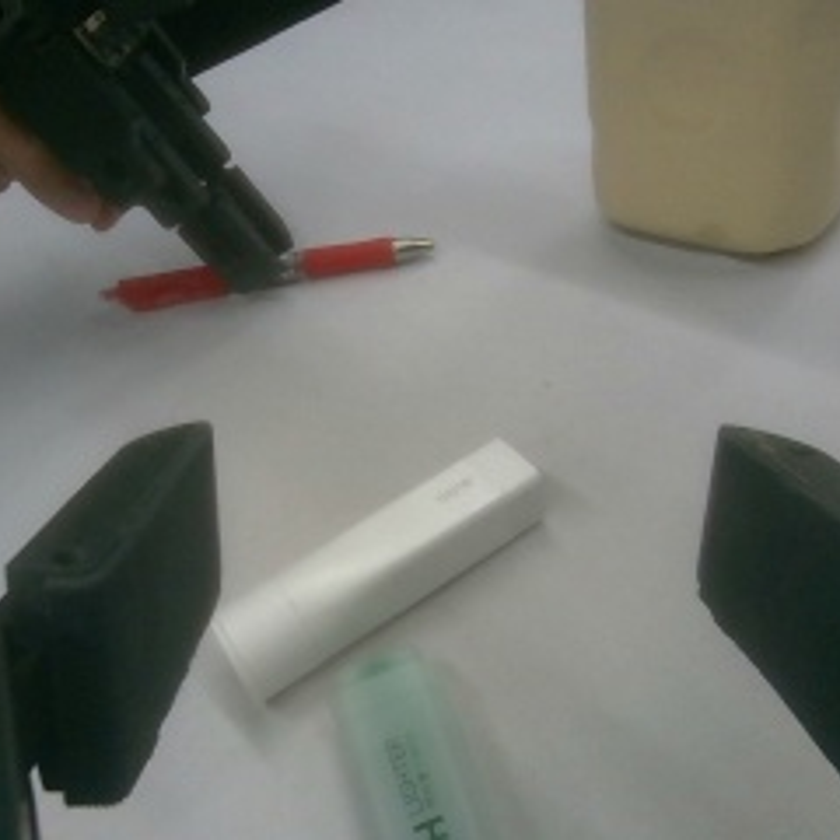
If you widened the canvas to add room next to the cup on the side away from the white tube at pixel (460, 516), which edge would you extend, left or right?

Right.

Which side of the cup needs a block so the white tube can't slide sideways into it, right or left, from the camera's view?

Left.

